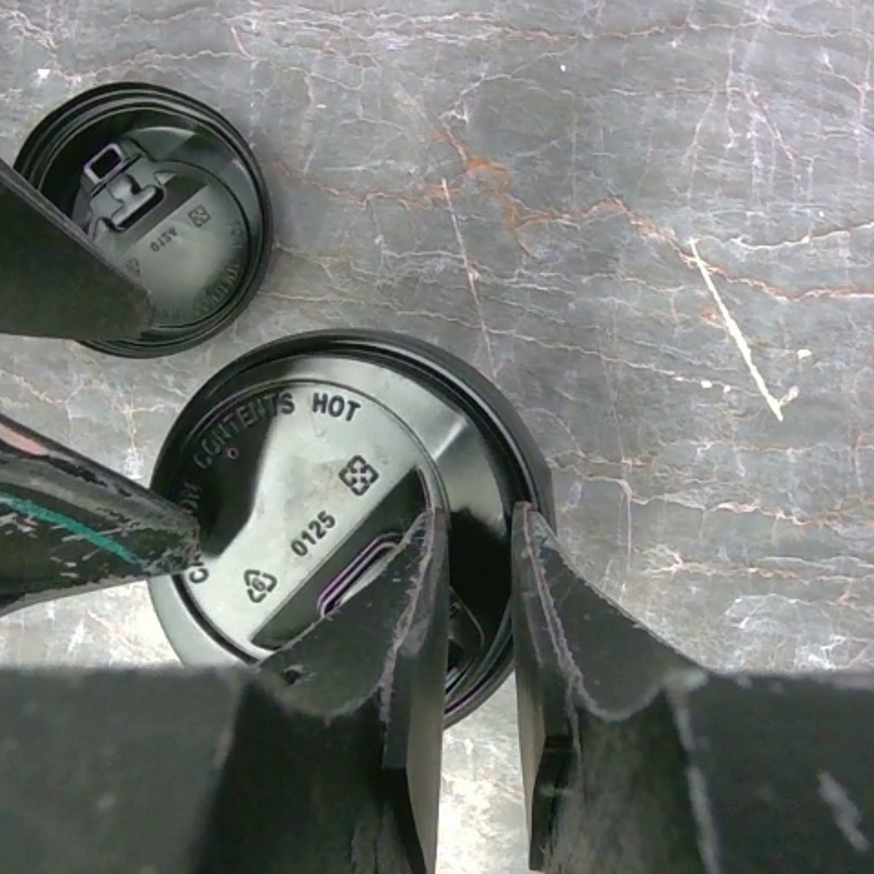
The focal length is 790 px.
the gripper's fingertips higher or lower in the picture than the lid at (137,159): Lower.
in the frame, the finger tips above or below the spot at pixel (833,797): Above.
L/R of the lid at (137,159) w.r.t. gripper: Left.
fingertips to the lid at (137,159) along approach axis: 175 millimetres.
